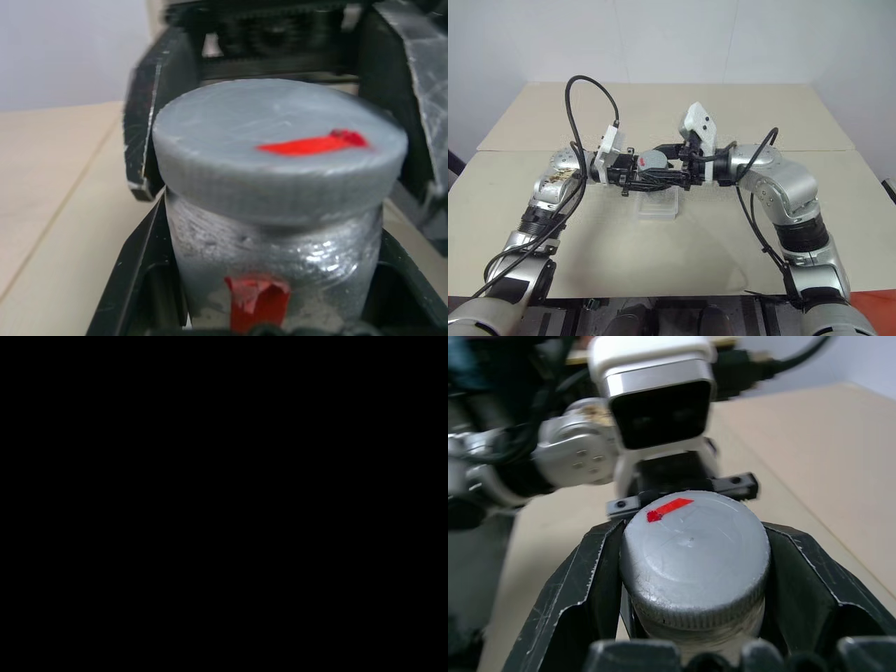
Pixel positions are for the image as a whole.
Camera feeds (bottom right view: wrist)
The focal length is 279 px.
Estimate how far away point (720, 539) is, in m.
0.085
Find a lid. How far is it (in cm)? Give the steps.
Position in the image: (694, 556)
Opposite edges: (621, 560), (768, 560)
Span in pixels = 768 - 621 = 147 px
True span: about 4.3 cm
Distance = focal length * true span / span in pixels = 279 * 4.3 / 147 = 8.2 cm
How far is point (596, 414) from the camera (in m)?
0.190
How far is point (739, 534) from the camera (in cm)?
8.5
